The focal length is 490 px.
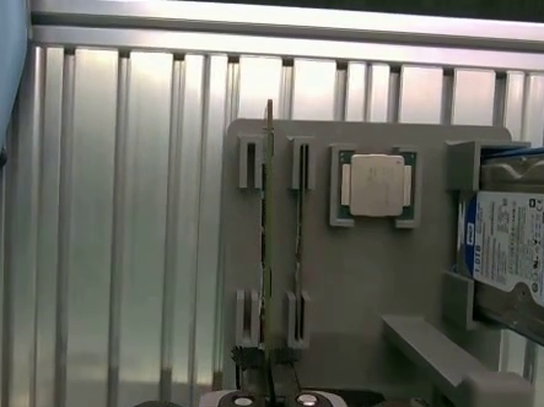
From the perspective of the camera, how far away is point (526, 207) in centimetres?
27.5

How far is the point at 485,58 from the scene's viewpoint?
0.37 metres

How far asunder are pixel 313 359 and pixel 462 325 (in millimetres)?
106

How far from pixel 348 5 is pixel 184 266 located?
1029 millimetres

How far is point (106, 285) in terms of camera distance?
0.35m

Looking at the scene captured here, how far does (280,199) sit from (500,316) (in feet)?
0.52

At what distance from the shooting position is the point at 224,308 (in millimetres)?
355

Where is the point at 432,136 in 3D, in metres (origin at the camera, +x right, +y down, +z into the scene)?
(0.117, -0.049, 0.359)

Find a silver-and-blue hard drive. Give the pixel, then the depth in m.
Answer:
(540, 254), 0.261 m

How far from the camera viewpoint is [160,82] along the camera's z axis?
349 millimetres

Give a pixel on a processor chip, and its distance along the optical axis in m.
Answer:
(377,183), 0.342 m

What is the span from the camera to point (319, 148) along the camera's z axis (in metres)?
0.35

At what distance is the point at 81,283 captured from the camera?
1.141 feet

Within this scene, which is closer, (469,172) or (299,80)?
(469,172)

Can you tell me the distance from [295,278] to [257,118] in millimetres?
120

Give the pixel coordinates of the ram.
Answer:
(270,229)

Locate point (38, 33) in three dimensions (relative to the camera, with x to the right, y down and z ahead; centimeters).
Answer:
(-16.8, -12.3, 33.9)

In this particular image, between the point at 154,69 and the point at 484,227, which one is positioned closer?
the point at 484,227

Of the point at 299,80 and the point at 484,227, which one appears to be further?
the point at 299,80

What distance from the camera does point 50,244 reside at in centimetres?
34.5
